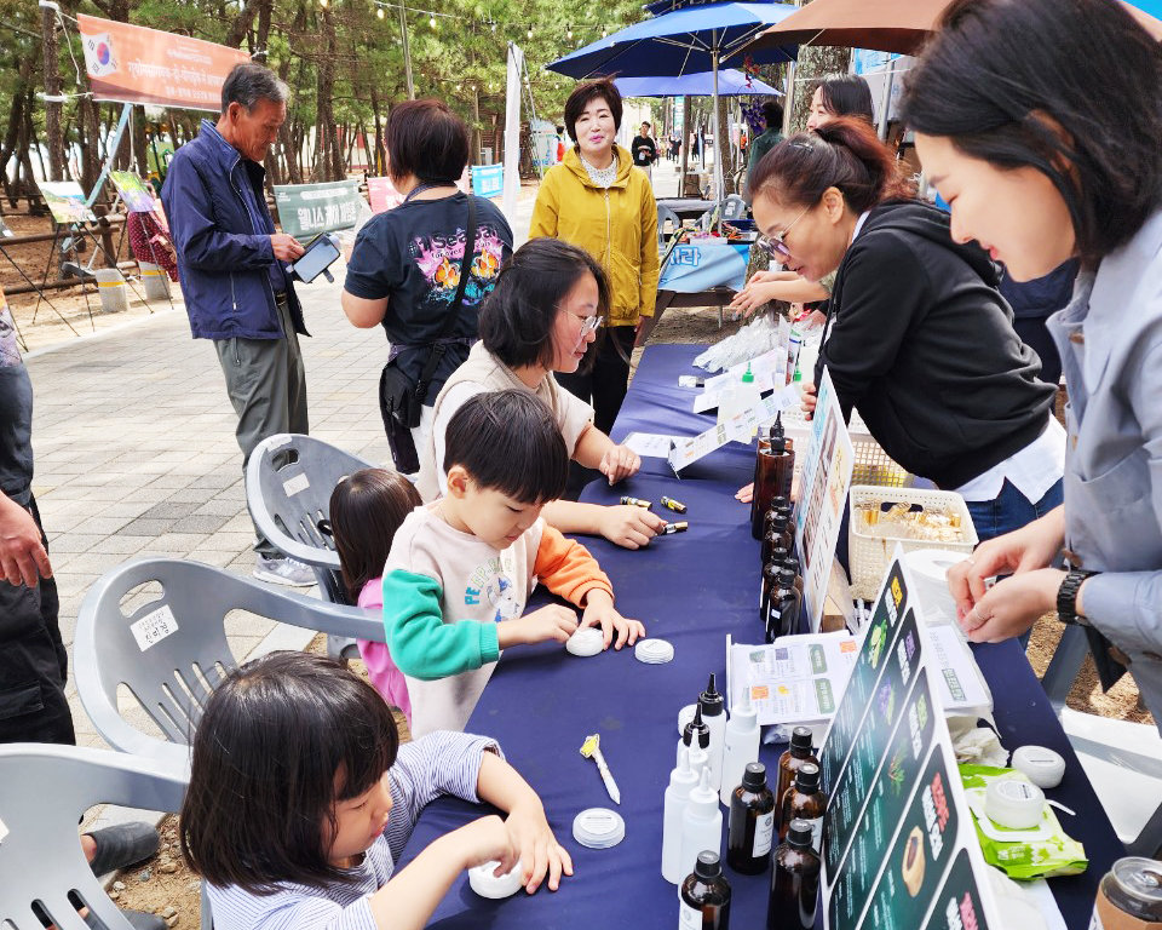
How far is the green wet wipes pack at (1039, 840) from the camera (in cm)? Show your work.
Edges: (962, 763), (1054, 877)
Physical size ≈ 18.9 cm
Size in pixels = √((1054 - 962)² + (877 - 763)²) = 146 px
Focal length ≈ 820 px
Depth = focal length × physical size / size in pixels = 820 × 18.9 / 146 = 106.2 cm
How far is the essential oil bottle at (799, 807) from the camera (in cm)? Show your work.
Edges: (803, 762), (819, 853)
Physical size ≈ 12.0 cm
Size in pixels = √((819 - 803)² + (853 - 762)²) = 92 px
Depth = focal length × physical size / size in pixels = 820 × 12.0 / 92 = 107.0 cm
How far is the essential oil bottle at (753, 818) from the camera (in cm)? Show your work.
Edges: (754, 762), (747, 875)
Physical size ≈ 15.5 cm
Size in pixels = √((754 - 747)² + (875 - 762)²) = 113 px
Depth = focal length × physical size / size in pixels = 820 × 15.5 / 113 = 112.5 cm
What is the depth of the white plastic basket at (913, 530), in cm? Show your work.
Edges: (847, 541), (978, 541)
Physical size ≈ 28.2 cm
Size in pixels = 978 - 847 = 131 px
Depth = focal length × physical size / size in pixels = 820 × 28.2 / 131 = 176.5 cm
